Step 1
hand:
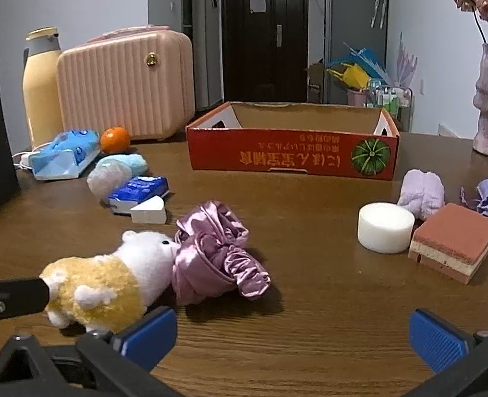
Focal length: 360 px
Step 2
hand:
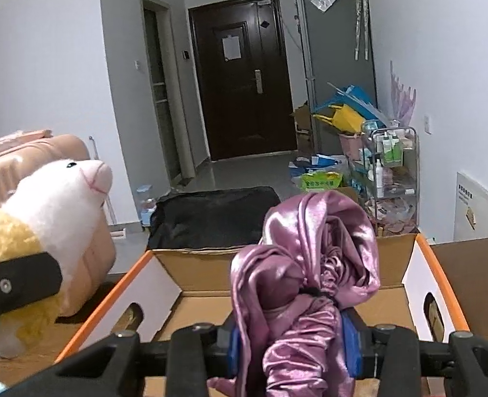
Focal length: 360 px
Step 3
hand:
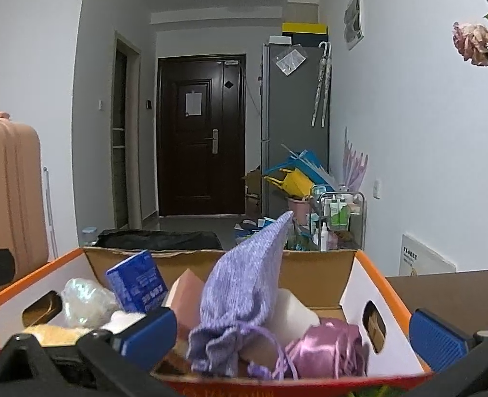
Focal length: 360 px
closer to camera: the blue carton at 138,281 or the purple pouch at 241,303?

purple pouch

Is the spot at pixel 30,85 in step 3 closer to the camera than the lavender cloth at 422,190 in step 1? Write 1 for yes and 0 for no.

0

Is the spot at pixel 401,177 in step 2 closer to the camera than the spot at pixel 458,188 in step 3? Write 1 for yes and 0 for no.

0

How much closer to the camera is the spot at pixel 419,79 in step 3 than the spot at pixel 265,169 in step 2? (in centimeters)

287.8

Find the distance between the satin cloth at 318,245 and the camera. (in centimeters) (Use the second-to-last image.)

12.9

